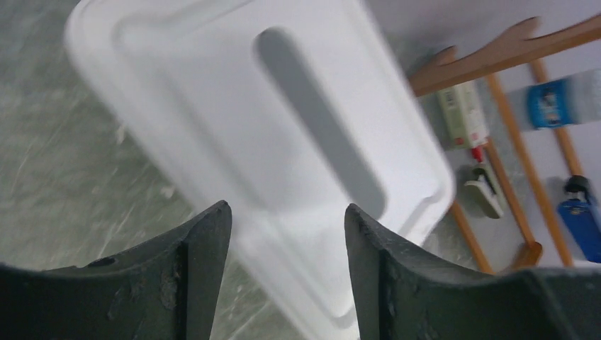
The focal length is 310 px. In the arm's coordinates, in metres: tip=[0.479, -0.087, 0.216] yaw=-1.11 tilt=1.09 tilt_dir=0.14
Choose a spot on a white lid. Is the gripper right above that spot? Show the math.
White lid: at (253, 88)
Where the gripper would land: (248, 207)
Offset right in the picture ≈ 0.001 m
Offset up in the picture ≈ 0.078 m
Picture right, in the arm's axes = (cos(yaw), sin(yaw)) = (cos(-1.11), sin(-1.11)) = (0.445, -0.896)
Picture up, in the arm's axes = (-sin(yaw), cos(yaw)) = (0.896, 0.445)
Move = offset right × picture right + offset up × picture up = 0.001 × (0.445, -0.896) + 0.078 × (0.896, 0.445) = (0.070, 0.034) m
New position = tip + move = (0.479, -0.087) + (0.070, 0.034) = (0.549, -0.053) m
Distance to move = √(0.070² + 0.034²) = 0.078 m
Lined up (within 0.02 m)? 0.078 ≥ 0.02, so no
